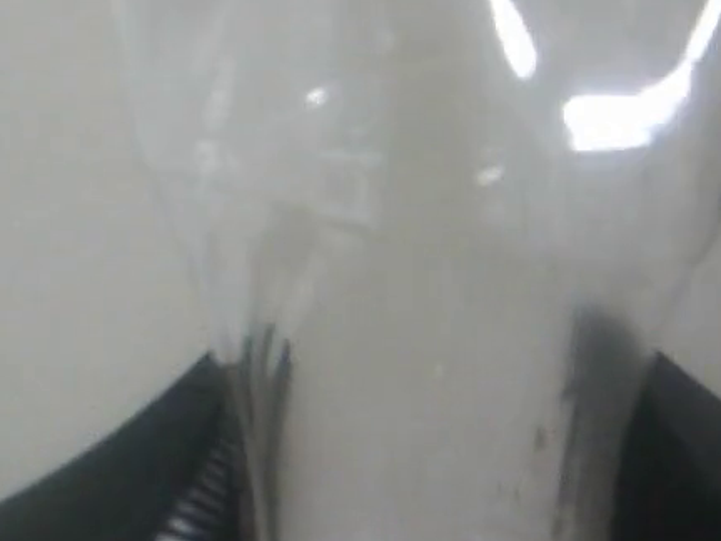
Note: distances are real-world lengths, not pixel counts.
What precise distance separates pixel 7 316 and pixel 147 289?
9.1 cm

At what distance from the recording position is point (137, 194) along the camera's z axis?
0.472 m

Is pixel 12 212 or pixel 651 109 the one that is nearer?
pixel 651 109

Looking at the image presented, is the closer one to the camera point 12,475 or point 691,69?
point 691,69

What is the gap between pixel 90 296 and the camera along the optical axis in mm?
468

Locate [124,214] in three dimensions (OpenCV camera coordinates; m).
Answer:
(-0.132, -0.032, 0.472)

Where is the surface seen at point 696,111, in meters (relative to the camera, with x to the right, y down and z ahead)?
(0.153, -0.072, 0.362)

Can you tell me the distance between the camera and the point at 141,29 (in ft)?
1.598

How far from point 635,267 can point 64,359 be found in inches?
11.93

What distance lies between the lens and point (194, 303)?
44.2 centimetres

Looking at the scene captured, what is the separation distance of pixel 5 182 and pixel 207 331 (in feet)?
0.581

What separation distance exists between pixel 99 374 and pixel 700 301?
0.998 ft

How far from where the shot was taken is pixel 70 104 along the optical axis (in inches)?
19.99

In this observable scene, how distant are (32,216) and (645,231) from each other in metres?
0.347

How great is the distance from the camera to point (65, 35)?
1.715ft

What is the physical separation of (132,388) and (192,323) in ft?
0.148

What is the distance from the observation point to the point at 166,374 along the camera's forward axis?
43.8 centimetres

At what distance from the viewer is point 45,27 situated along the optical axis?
1.743 feet

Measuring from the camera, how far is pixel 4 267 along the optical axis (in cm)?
49.6

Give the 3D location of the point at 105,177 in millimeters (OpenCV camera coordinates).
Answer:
(-146, -54, 484)
